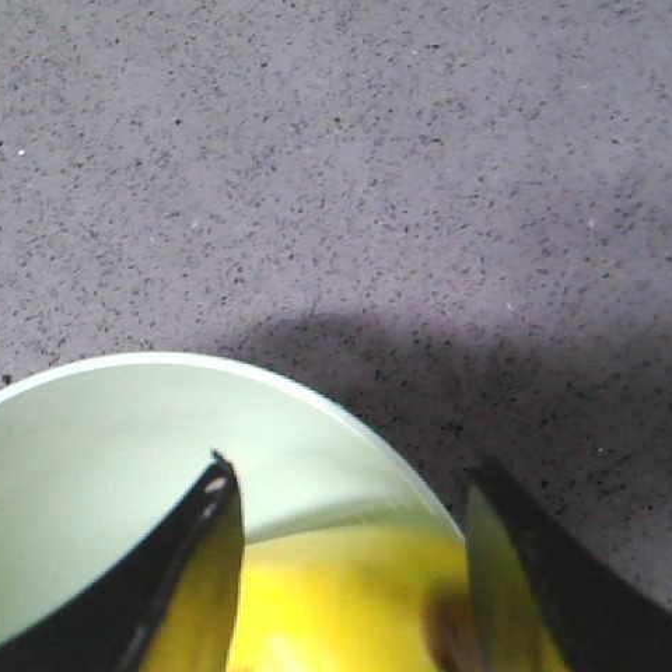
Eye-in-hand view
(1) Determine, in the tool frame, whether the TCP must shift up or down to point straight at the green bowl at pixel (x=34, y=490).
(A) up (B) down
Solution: (B)
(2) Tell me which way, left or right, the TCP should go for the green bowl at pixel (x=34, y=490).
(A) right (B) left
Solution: (B)
